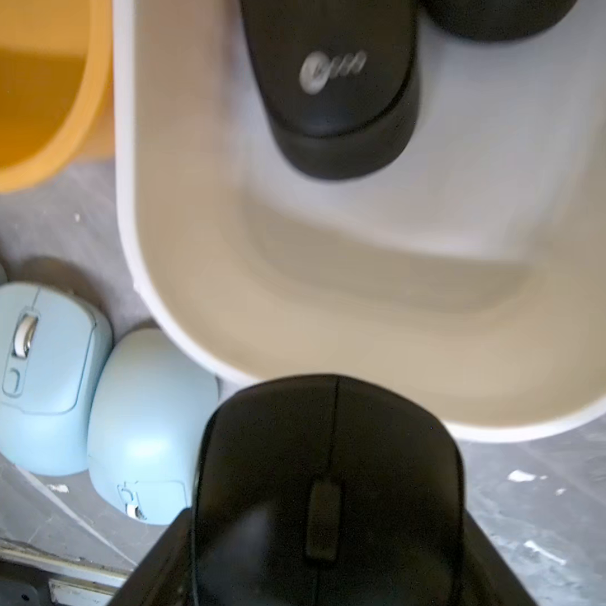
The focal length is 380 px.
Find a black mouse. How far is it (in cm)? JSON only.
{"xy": [329, 27], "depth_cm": 11.7}
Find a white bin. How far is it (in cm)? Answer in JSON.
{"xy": [498, 278], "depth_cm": 16.6}
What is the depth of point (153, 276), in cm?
12.4
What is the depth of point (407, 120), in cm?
13.4
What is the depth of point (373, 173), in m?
0.15
